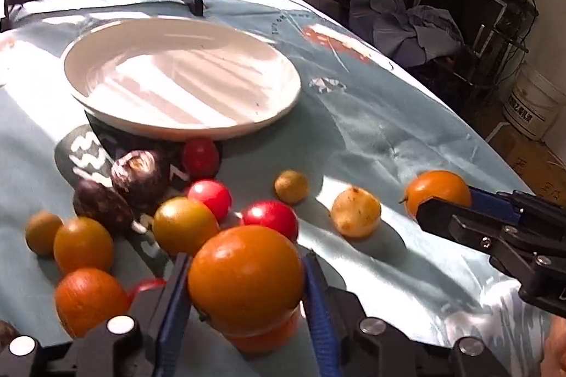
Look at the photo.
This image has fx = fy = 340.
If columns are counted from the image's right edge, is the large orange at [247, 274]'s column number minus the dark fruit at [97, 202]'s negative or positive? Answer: Negative.
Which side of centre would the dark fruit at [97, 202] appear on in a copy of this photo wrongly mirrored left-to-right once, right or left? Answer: Right.
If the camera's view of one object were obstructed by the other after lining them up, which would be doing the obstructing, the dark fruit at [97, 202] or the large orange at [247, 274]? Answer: The large orange.
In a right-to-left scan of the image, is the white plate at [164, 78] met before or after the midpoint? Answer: After.
